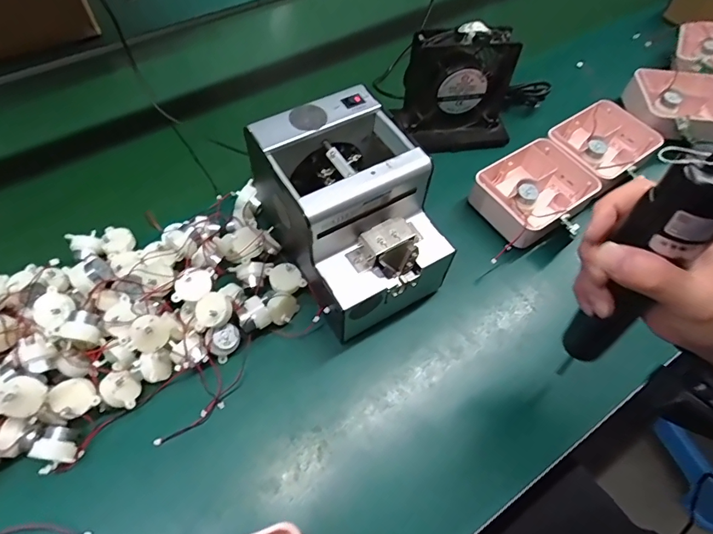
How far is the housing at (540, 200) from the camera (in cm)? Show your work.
Edge pixels: (493, 228), (567, 153)
Actual span ≈ 12.9 cm
Span in the image = sqrt((567 - 493)^2 + (228 - 153)^2) = 105 px
Focal length ≈ 440 px
Depth = focal length * actual span / span in the image = 440 * 12.9 / 105 = 54.1 cm
